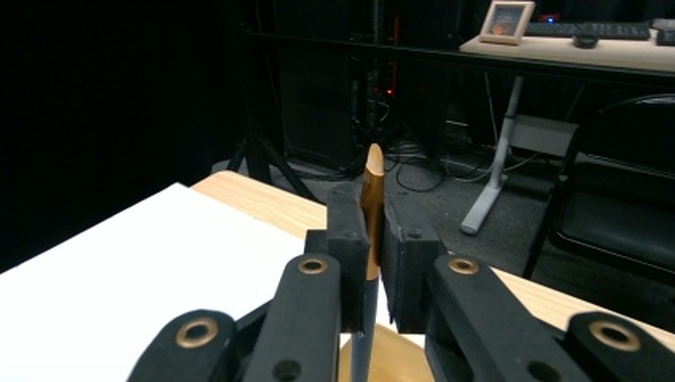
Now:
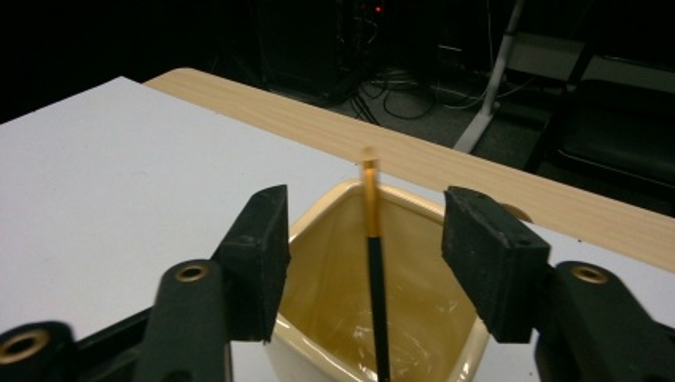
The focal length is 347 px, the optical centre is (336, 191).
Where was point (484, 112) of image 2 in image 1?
[492, 185]
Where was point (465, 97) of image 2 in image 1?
[474, 170]
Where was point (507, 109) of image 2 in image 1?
[514, 180]
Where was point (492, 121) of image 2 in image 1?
[501, 193]
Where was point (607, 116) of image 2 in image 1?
[601, 201]
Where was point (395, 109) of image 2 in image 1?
[408, 181]
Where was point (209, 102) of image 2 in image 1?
[246, 205]
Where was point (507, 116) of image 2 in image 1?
[514, 188]
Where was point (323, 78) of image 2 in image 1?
[340, 155]
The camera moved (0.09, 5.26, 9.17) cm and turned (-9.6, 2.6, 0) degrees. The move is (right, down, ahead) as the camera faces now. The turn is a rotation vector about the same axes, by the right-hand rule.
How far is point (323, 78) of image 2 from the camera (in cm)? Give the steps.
Match in image 1: (340, 155)
Lens distortion: small
Corrected for the turn = (340, 155) rotated by (9.6, -2.6, 0) degrees = (324, 95)
Disparity in y = 95 − 78 = 17 px
Pixels from centre = 95 − 191 = -96 px
Depth = (focal length × move down − pixels from centre × move ahead) ÷ disparity = (347 × 5.26 − (-96) × 9.17) ÷ 17 = (1825.22 − (-880.32)) ÷ 17 = 2705.54 ÷ 17 = 159.1 cm
